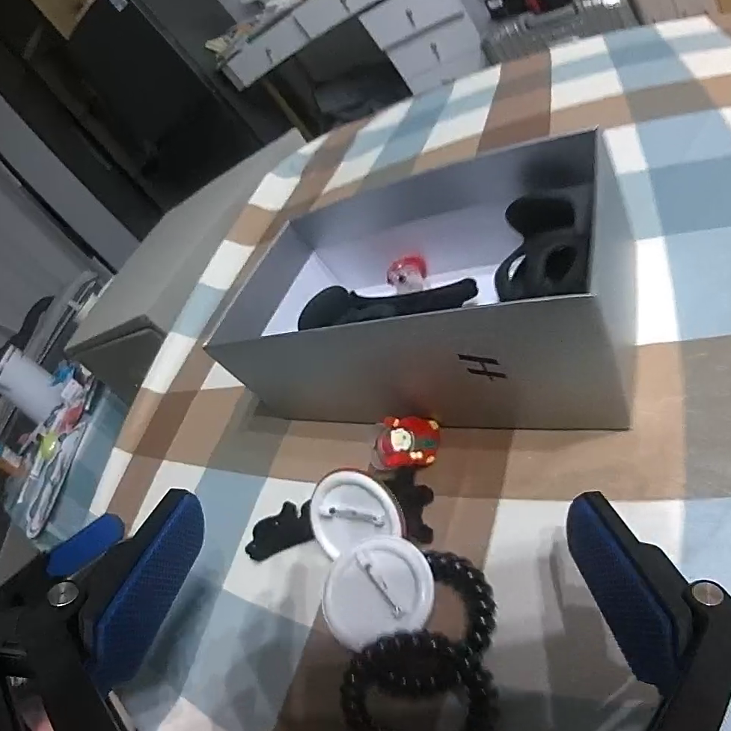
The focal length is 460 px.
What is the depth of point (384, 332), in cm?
14.6
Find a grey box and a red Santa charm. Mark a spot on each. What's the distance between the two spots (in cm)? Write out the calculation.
Grey box: at (544, 363), depth ≈ 12.9 cm
Red Santa charm: at (406, 441), depth ≈ 17.2 cm
Difference across the image ≈ 4.8 cm
Depth difference = 17.2 - 12.9 = 4.3 cm
Straight-line distance = sqrt(difference across the image^2 + depth difference^2) = sqrt(4.8^2 + 4.3^2) = 6.4 cm
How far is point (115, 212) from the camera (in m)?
2.39
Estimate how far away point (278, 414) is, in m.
0.25
